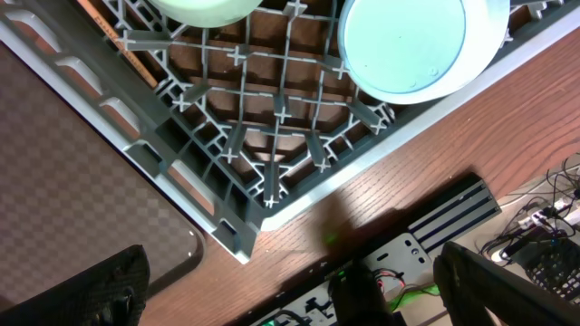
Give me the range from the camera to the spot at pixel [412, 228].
Roughly 351 mm from the viewpoint.
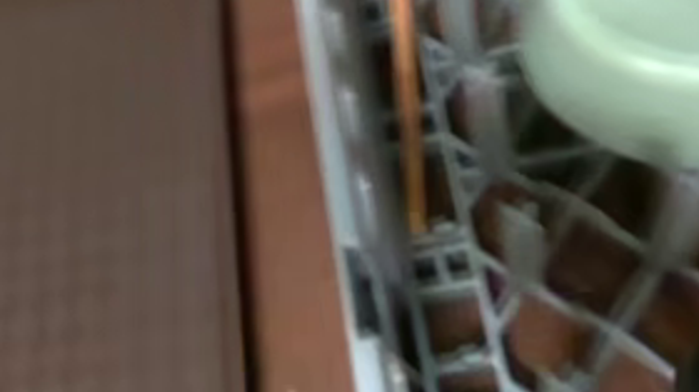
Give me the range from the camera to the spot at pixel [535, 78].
Roughly 324 mm from the viewpoint.
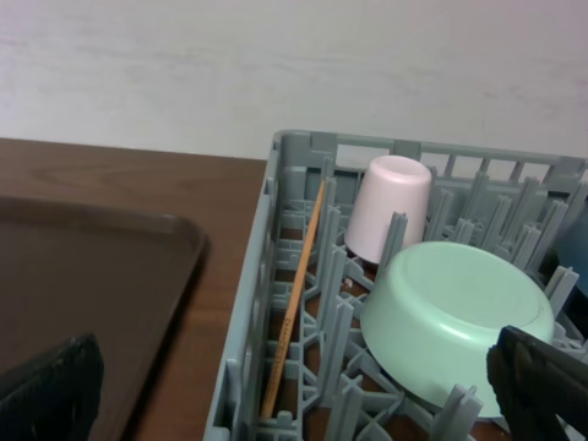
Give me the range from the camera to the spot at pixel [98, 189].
Roughly 495 mm from the viewpoint.
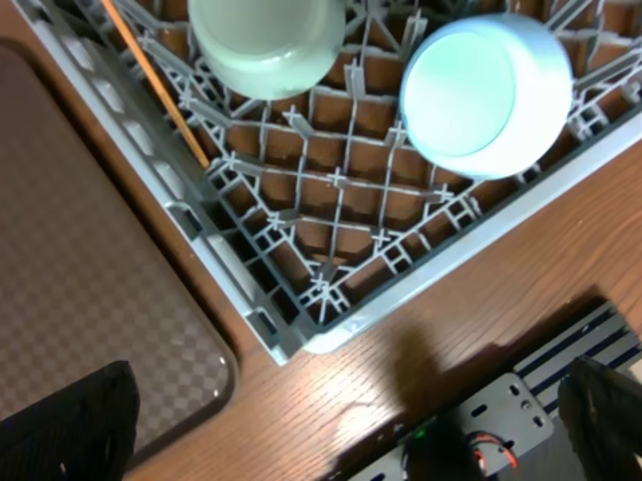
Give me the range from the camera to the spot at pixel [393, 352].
Roughly 403 mm from the viewpoint.
